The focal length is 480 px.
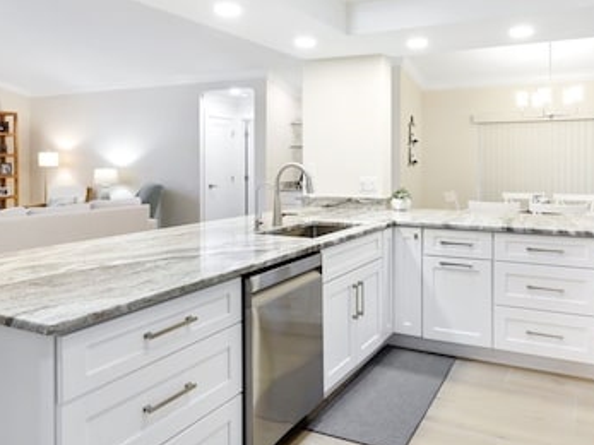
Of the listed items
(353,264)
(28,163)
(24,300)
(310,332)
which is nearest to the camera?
(24,300)

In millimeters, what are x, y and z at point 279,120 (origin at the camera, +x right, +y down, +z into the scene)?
(-228, -1528, 7002)

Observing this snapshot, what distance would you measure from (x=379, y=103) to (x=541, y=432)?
2.58 metres

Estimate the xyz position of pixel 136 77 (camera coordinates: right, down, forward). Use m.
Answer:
(-2.50, -2.31, 7.61)

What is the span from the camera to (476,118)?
6139mm

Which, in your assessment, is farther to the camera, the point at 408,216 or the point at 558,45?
the point at 558,45

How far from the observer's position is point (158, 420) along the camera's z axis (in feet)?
5.28

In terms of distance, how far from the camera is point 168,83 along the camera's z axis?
24.7 ft

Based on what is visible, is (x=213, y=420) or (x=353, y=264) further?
(x=353, y=264)

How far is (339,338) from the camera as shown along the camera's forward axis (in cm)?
263

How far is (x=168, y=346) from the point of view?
63.9 inches

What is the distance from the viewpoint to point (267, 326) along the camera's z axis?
2.02 meters

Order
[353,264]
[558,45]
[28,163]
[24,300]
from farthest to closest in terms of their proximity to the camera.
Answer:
[28,163]
[558,45]
[353,264]
[24,300]

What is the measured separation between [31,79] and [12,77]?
32cm

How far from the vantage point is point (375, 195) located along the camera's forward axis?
396cm

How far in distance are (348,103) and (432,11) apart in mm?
1247

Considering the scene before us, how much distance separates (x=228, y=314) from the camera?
1.86m

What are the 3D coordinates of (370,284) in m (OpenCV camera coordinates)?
(0.47, 0.38, 2.98)

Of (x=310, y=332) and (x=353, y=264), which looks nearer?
(x=310, y=332)

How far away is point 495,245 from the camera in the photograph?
290cm

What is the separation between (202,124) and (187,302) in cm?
599

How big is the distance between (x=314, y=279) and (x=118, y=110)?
6.85 metres

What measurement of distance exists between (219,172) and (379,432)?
588 cm
